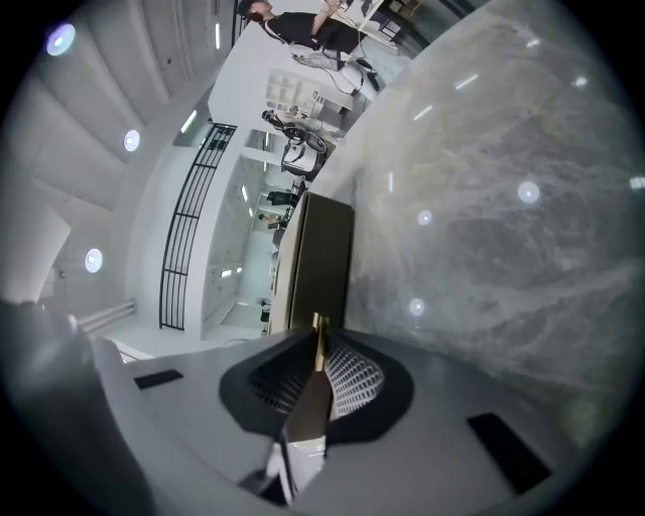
Quick one: depth of the point at (254, 153)? Give it in metres. Roughly is fine.
Answer:
3.6 m.
the point at (200, 234) vs the point at (256, 154), which is further away
Answer:
The point at (256, 154).
Which is closer to where the photo was taken from, the point at (194, 330) or the point at (262, 211)?
Answer:
The point at (194, 330).
How far is the point at (187, 213) from me, looking through this camera? Give it in metres. Roughly is fine.
Answer:
3.1 m.
The point at (194, 330) from the point at (254, 153), distance? Give it in metres. Roughly is fine.
Answer:
4.9 m.
Compute the depth of the point at (198, 308) in camera coordinates. Give it in metres. Roughly is fine.
Answer:
3.0 m.
